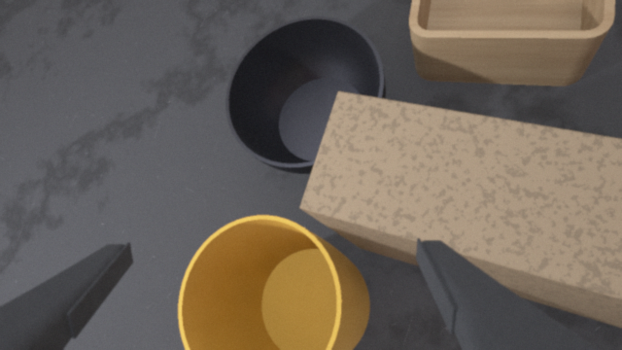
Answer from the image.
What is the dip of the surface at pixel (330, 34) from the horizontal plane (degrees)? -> Approx. 81 deg
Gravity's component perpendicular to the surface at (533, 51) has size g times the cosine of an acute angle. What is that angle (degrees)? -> Approx. 90 deg
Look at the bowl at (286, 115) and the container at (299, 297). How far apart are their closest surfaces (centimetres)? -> Approx. 4.6 cm
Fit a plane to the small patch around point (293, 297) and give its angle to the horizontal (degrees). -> Approx. 0 deg
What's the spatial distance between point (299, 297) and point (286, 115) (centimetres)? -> Approx. 16.1 cm
